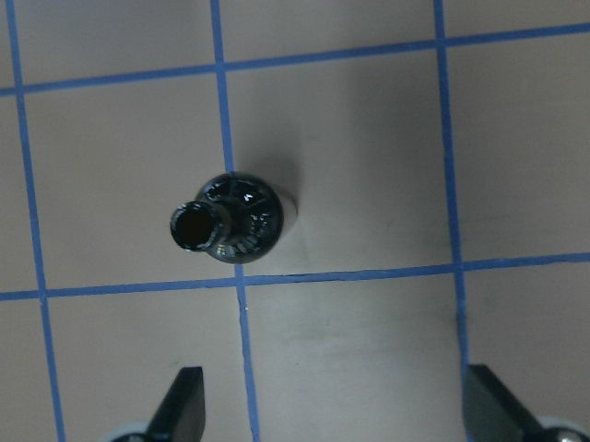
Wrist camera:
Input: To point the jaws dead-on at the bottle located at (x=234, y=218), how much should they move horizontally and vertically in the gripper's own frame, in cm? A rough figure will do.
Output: Left by 5 centimetres, up by 5 centimetres.
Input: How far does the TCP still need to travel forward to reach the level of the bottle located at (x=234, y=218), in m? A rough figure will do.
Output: Roughly 0.11 metres.
